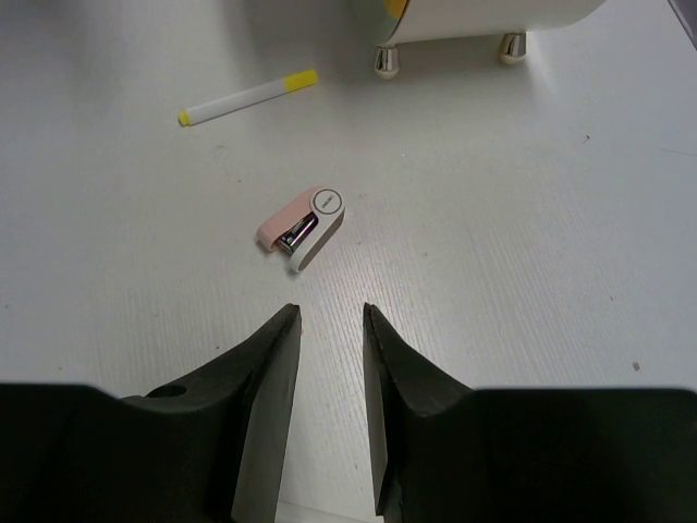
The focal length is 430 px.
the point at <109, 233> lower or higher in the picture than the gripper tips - higher
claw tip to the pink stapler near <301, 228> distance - 17cm
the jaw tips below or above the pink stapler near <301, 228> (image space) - below
